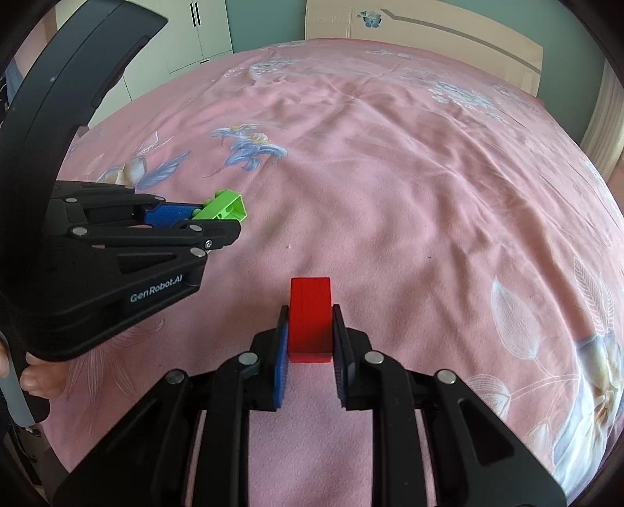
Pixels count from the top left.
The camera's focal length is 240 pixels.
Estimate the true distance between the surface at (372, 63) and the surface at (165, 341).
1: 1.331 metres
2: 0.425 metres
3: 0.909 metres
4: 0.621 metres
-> 3: 0.909 metres
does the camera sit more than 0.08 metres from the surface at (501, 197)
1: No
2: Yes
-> 2: Yes
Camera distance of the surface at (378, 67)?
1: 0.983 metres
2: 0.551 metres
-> 2: 0.551 metres
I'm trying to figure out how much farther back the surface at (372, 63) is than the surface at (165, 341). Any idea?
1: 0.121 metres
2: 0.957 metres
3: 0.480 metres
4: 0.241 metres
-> 3: 0.480 metres
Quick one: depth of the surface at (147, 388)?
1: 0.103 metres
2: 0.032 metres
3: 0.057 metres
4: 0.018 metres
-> 1: 0.103 metres
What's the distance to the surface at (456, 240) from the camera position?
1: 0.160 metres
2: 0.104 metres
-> 1: 0.160 metres
